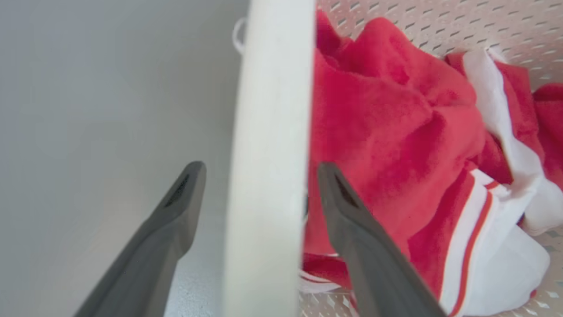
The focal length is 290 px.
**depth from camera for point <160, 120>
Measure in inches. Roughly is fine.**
~8in

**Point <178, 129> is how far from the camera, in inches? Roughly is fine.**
~8in

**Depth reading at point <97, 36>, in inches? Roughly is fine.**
~8in

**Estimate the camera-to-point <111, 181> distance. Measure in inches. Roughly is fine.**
~8in

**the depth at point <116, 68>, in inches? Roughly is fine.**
~8in

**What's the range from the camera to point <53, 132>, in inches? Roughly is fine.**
~8in

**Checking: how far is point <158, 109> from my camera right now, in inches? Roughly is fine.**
~8in

